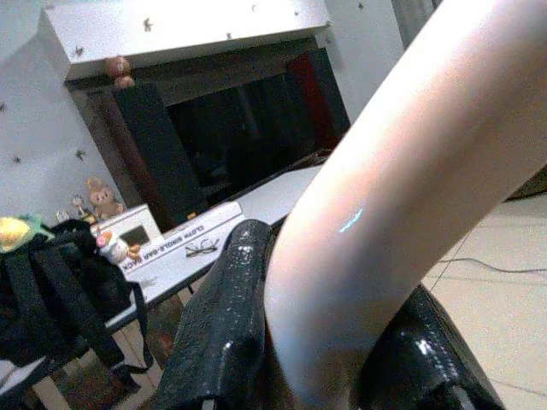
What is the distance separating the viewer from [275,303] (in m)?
0.061

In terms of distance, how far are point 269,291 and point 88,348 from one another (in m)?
0.848

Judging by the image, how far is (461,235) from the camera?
2.49 inches

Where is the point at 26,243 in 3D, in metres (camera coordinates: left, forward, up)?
(0.515, 0.719, -0.091)

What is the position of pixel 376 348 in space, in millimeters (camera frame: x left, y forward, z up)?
(-18, 61, -26)

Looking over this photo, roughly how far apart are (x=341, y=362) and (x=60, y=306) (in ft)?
2.703

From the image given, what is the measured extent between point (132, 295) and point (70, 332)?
16.1cm

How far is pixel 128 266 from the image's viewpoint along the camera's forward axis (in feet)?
3.706

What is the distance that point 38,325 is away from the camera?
0.704m

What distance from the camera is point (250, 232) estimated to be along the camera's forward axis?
0.262 ft

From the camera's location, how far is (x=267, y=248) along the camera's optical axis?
7.7 centimetres

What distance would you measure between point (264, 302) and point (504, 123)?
0.167 feet

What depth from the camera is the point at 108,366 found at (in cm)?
73.0

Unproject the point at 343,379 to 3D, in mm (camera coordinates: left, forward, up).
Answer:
(-12, 61, -32)

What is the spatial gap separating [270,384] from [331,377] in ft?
0.035

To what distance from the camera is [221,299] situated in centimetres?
6.0

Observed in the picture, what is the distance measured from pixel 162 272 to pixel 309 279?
100.6cm

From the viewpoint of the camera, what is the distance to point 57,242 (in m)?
0.761
